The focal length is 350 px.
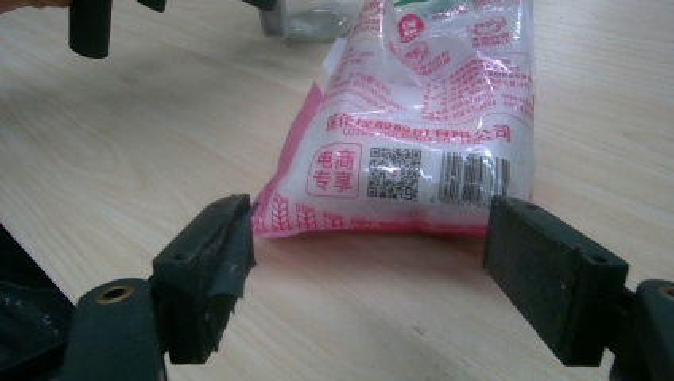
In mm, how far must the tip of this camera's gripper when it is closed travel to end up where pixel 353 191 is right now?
37

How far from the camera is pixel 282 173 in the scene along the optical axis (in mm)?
168

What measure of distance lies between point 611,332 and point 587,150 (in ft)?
0.553

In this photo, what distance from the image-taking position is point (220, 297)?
7.2 cm

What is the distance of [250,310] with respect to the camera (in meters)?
0.157

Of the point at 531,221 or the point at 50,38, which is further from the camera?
the point at 50,38

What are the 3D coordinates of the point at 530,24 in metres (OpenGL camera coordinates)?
(0.104, 0.089, -0.185)

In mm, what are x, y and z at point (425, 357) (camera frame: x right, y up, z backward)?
(36, -67, -138)

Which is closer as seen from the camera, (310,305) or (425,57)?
(310,305)

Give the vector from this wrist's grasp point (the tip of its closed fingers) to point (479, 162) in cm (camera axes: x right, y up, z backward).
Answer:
(4.8, 1.8, -2.6)

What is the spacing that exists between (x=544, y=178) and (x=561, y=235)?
0.135 metres

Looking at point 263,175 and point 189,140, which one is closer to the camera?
point 263,175

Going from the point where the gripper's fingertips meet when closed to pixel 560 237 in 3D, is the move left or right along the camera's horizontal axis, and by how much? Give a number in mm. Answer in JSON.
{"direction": "right", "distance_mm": 39}

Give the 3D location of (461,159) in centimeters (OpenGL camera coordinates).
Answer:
(5.0, 1.2, -13.9)

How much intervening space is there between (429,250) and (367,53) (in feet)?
0.347

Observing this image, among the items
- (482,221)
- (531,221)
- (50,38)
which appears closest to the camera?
(531,221)

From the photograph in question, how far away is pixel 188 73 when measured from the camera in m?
0.296

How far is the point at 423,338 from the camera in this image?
14.2 centimetres

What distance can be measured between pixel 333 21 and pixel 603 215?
0.275 m

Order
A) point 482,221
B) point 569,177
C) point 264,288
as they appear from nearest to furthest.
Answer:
point 482,221 < point 264,288 < point 569,177

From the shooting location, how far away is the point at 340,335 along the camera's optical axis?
147 mm

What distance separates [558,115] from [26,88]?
434 millimetres

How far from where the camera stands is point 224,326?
0.250ft

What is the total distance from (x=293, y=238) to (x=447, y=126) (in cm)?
9.3

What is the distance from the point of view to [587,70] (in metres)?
0.247

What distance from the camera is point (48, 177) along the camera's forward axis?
0.229 metres

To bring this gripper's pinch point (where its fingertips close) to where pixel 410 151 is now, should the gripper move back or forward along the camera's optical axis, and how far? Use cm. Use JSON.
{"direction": "forward", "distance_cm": 3.2}
